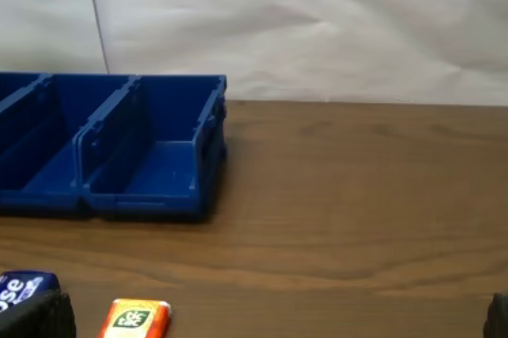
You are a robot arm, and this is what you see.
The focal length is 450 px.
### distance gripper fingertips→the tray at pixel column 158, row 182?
14.1 inches.

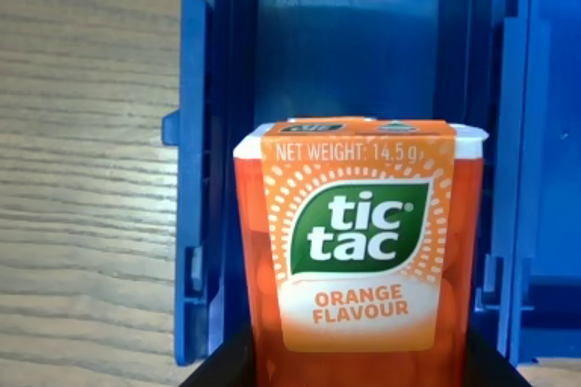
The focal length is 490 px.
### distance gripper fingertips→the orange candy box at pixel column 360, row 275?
1.3 inches.

